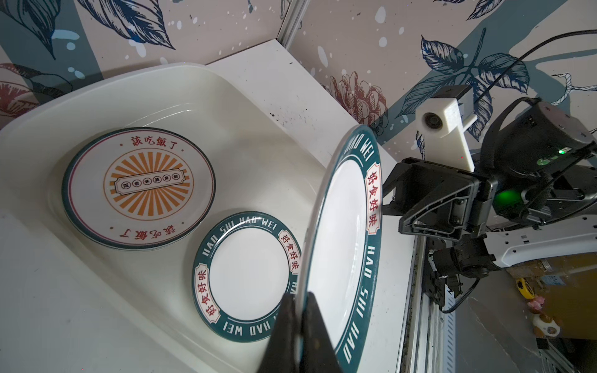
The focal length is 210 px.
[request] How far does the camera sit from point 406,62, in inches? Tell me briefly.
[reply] In this image, the depth of point 406,62 is roughly 24.0 in.
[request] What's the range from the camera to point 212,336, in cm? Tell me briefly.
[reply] Measured from the camera, point 212,336 is 29.0 cm away.
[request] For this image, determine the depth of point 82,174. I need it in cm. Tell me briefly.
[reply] From where the picture was taken, point 82,174 is about 27.8 cm away.
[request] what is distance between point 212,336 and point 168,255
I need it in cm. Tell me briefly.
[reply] The distance of point 212,336 from point 168,255 is about 12.3 cm.
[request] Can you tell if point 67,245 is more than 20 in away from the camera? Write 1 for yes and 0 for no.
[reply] 0
